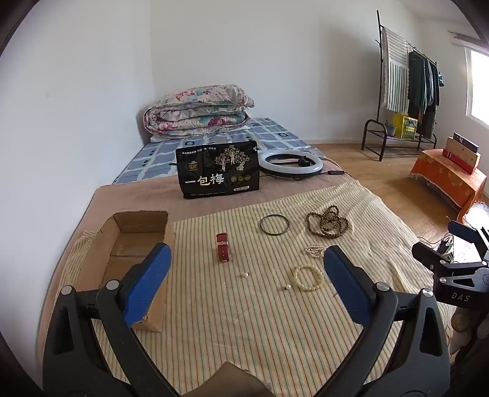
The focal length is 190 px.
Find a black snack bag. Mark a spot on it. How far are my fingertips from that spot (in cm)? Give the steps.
Where the fingertips would meet: at (245, 241), depth ≈ 13.1 cm
Black snack bag: at (214, 168), depth ≈ 52.8 cm
Ahead = object depth - fingertip depth = 52.8 - 13.1 = 39.7 cm
Right of the fingertips ≈ -8.7 cm
Down from the fingertips ≈ -10.3 cm
Distance = √(ahead² + right² + down²) = √(39.7² + (-8.7)² + (-10.3)²) = 41.9 cm
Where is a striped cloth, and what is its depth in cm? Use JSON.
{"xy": [291, 338], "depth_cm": 21.6}
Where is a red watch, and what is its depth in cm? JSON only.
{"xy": [221, 237], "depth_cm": 33.9}
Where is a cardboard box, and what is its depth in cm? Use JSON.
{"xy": [128, 236], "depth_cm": 39.4}
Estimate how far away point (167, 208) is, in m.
0.509
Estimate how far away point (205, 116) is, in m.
1.159
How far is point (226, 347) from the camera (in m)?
0.208
